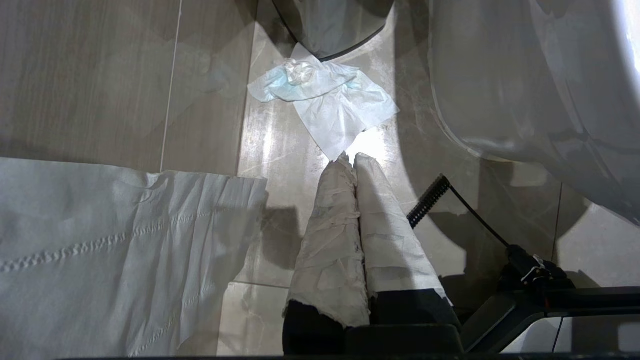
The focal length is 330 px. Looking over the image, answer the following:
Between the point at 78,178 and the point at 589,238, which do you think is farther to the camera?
the point at 589,238

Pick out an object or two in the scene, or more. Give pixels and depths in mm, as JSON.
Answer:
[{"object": "crumpled tissue", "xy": [325, 103], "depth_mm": 608}]

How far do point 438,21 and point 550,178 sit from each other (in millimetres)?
363

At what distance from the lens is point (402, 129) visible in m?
0.618

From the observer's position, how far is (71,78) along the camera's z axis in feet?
0.744

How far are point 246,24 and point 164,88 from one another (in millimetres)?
297

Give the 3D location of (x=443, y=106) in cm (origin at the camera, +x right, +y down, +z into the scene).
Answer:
(22.7, -14.1, 59.4)

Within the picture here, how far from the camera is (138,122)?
30.6 cm

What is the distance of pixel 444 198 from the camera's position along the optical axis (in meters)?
0.614

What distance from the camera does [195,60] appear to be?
1.302 feet

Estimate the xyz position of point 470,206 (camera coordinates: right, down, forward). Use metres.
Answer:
(0.285, 0.045, 0.612)

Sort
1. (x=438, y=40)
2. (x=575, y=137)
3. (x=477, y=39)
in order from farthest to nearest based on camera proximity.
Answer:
(x=438, y=40), (x=477, y=39), (x=575, y=137)

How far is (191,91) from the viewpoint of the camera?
0.396 m

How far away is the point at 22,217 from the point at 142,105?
0.868 feet

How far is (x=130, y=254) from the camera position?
0.398ft

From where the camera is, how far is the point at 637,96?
18.8 cm

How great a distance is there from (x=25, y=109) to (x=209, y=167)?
291 millimetres

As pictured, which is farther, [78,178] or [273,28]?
[273,28]
